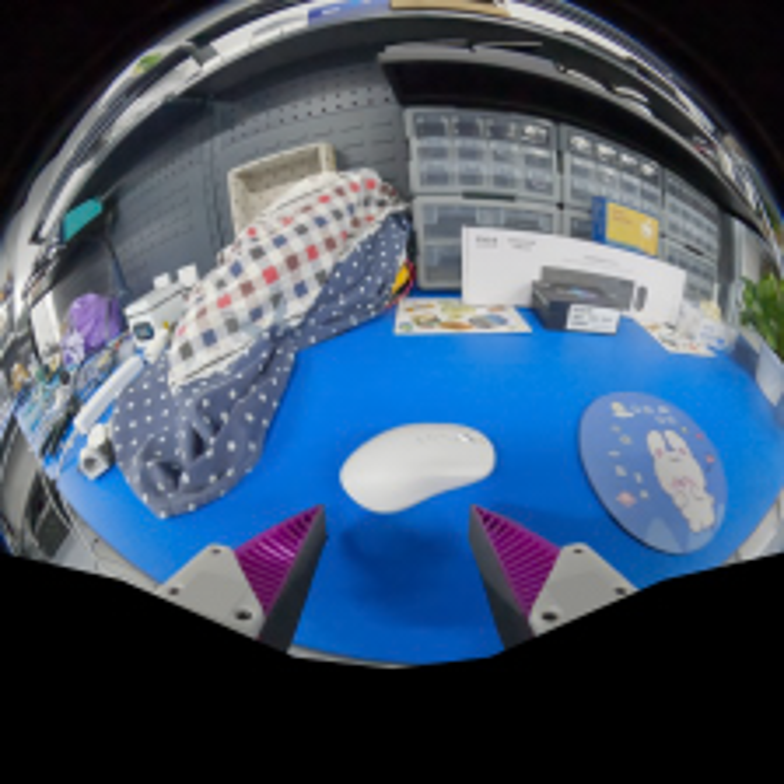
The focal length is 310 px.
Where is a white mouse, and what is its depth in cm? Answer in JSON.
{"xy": [397, 470], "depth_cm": 21.1}
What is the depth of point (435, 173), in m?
0.44
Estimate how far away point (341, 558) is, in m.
0.18
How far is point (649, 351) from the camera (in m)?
0.37
